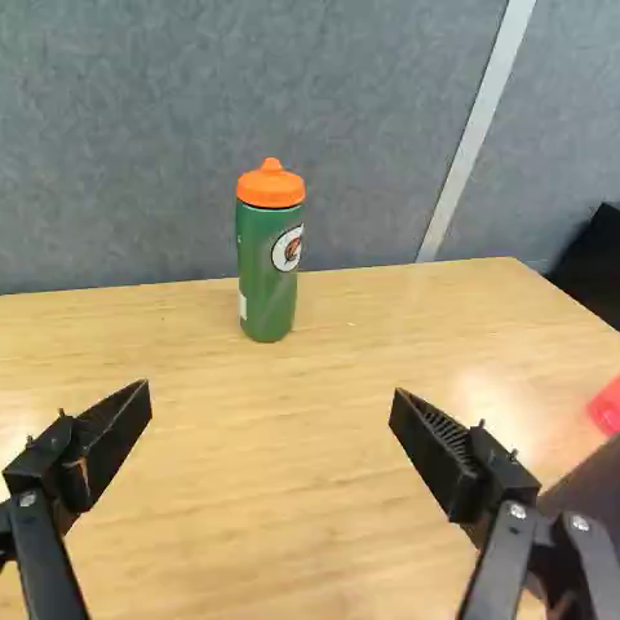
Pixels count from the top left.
Prompt: Would the green bottle make it through a 10 cm-wide passage? Return a boolean.
Response: true

